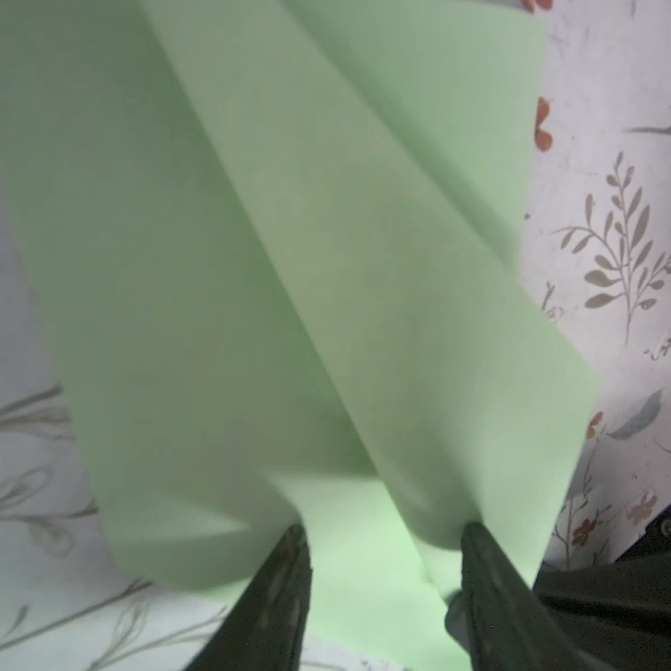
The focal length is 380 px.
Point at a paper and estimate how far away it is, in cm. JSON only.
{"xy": [311, 359], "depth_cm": 8.2}
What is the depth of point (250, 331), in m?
0.076
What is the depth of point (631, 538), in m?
0.169
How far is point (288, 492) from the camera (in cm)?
9.0
